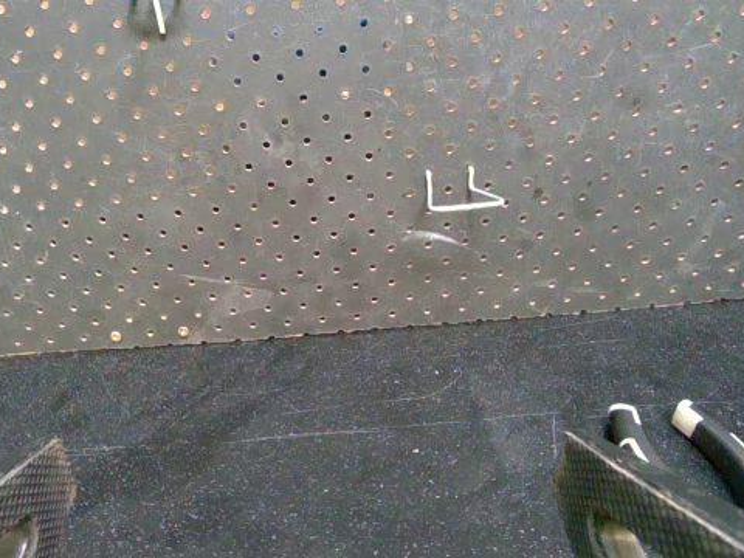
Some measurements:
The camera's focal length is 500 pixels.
- Relative to the gripper, how far over to the left or right is the pegboard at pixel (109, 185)?
[A] 0.141m to the left
[B] 0.141m to the right
- [A] 0.141m to the left
- How far should I advance the hand so its fingertips are level with the pegboard?
[A] 0.137m
[B] 0.244m
- [B] 0.244m
